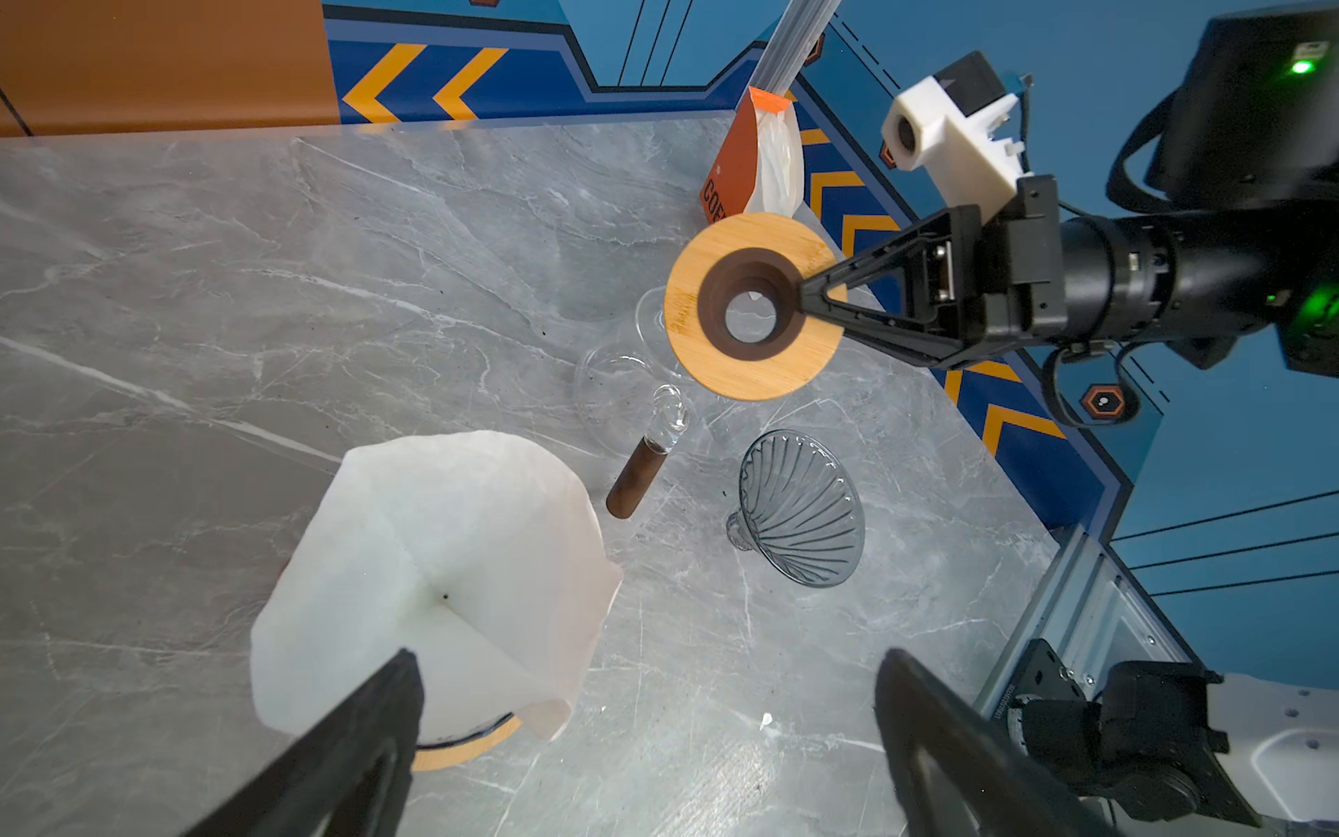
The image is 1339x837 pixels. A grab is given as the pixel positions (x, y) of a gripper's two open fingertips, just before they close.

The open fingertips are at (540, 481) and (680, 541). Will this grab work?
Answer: No

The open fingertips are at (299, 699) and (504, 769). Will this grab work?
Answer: No

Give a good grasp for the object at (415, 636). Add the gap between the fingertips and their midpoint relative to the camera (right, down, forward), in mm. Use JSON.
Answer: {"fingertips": [[372, 674], [609, 724]], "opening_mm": 86, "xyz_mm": [-56, 98, 169]}

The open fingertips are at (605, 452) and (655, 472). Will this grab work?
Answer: No

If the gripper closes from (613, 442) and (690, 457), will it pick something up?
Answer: Yes

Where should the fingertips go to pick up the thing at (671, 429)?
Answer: [[624, 436], [679, 462]]

